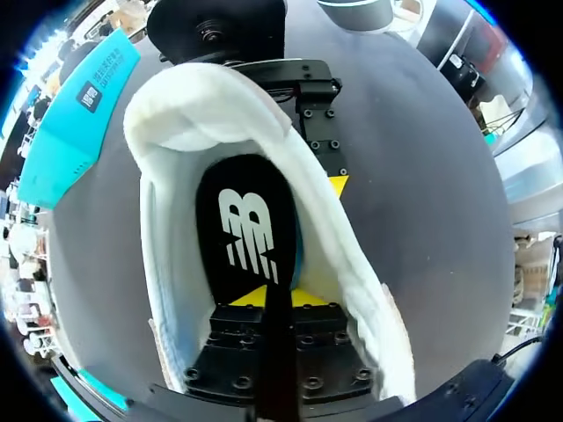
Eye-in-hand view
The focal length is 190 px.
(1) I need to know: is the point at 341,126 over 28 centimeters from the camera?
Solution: No
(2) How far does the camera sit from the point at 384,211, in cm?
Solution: The point at 384,211 sits about 14.0 centimeters away.
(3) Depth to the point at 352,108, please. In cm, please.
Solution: It's roughly 16.1 centimeters from the lens.
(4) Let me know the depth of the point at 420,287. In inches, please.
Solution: 4.9 inches or so.
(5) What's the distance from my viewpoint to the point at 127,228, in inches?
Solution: Somewhere near 6.0 inches.
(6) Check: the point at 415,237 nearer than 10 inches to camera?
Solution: Yes
